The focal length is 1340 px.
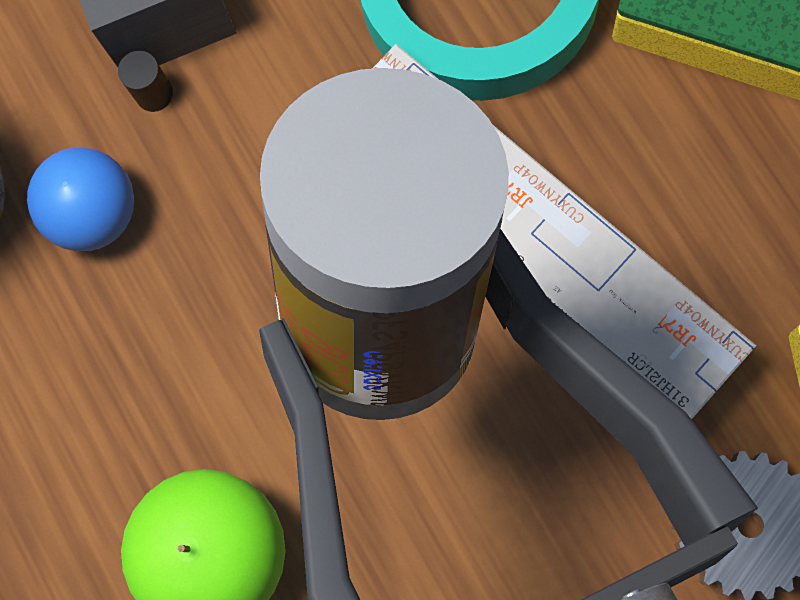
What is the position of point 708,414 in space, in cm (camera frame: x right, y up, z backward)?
(12.4, -4.6, -53.8)

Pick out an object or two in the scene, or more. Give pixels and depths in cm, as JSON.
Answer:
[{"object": "cap", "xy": [145, 81], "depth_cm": 55.4}, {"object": "ball", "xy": [80, 199], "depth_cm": 53.1}]

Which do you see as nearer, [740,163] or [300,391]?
[300,391]

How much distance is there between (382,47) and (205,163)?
0.090 m

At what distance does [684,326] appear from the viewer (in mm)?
512

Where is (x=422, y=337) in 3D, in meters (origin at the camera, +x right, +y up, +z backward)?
(0.006, -0.010, -0.342)

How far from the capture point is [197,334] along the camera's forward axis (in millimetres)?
559

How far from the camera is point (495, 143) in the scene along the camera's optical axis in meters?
0.324

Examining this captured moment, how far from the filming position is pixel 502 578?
53.0cm

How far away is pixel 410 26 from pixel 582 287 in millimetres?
133

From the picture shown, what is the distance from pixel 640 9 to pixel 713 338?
0.137 meters

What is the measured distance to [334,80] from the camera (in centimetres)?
33.0

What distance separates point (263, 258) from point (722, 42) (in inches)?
8.16

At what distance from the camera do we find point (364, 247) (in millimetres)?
312

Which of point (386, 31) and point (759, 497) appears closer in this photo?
point (759, 497)

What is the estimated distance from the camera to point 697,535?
357mm

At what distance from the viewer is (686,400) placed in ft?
1.659
